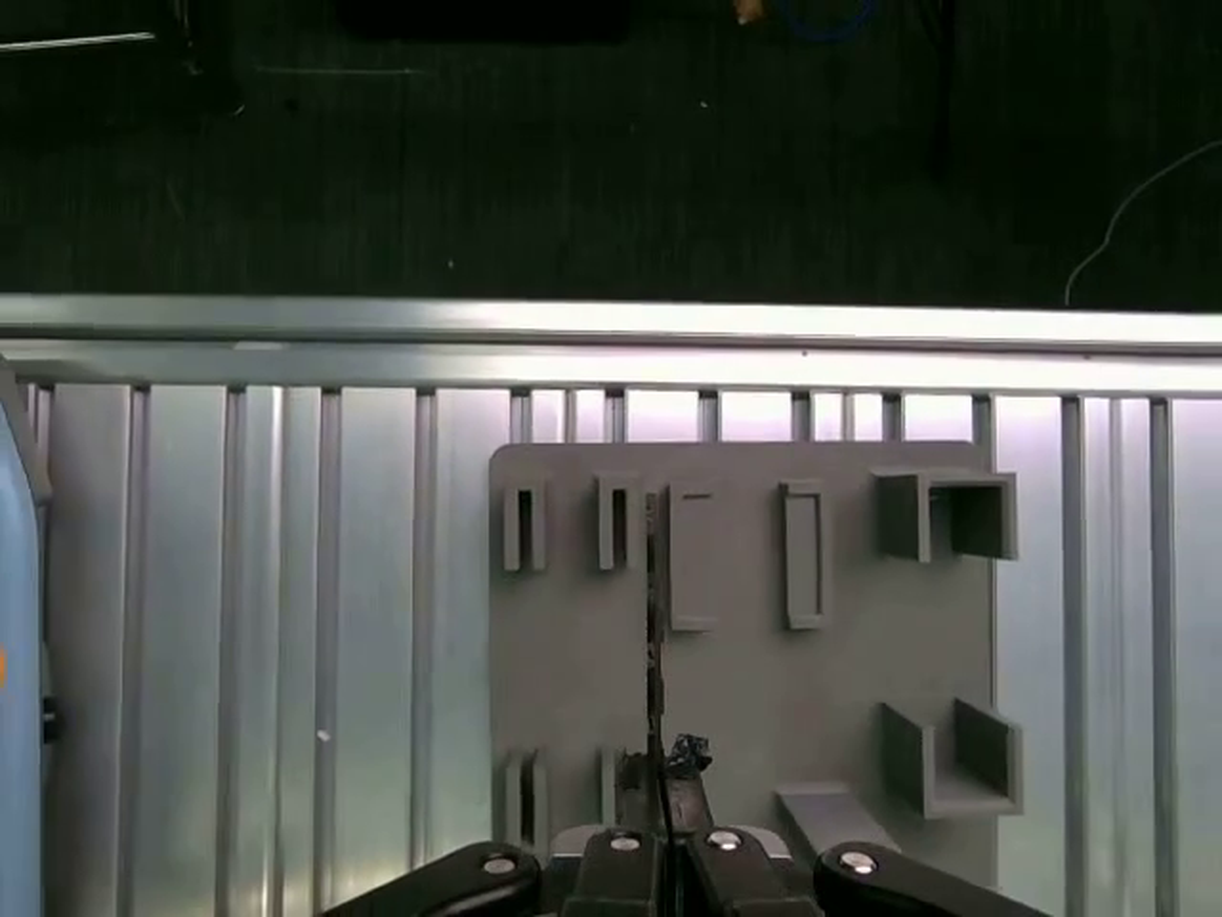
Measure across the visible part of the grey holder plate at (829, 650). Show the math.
Actual size ≈ 20.9 cm
Edges: (491, 662), (991, 662)
Size in pixels = 991 - 491 = 500 px
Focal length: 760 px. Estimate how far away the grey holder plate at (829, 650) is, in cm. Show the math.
Depth = focal length × actual size / size in pixels = 760 × 20.9 / 500 = 31.8 cm
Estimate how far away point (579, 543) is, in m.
0.311
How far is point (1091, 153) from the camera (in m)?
1.185
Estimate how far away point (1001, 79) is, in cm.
118.3
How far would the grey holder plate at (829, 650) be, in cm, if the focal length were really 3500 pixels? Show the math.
Depth = focal length × actual size / size in pixels = 3500 × 20.9 / 500 = 146.3 cm
